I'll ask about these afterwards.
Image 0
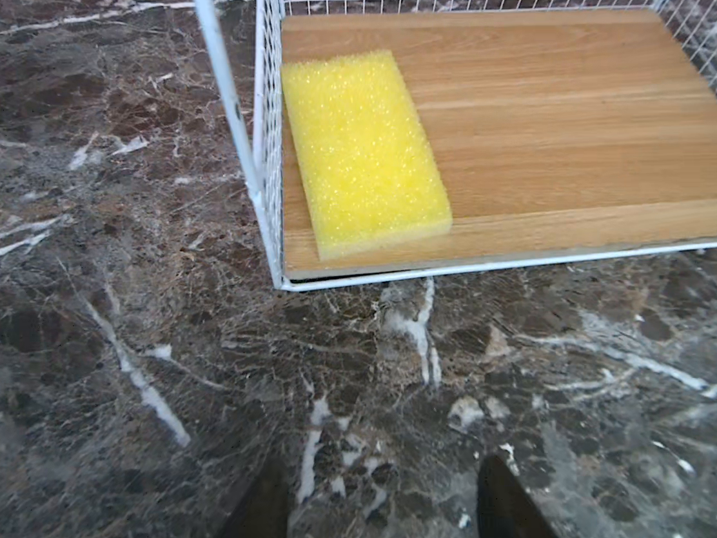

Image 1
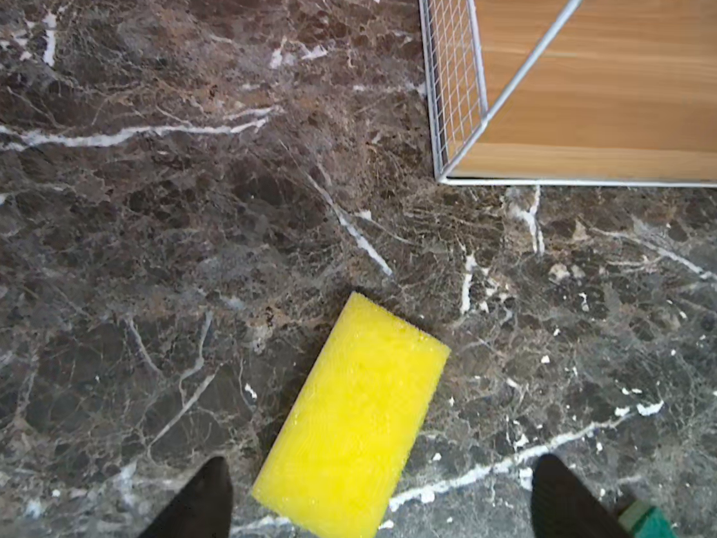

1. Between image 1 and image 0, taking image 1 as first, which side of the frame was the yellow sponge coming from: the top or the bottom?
The bottom.
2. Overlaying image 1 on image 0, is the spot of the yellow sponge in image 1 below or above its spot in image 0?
Below.
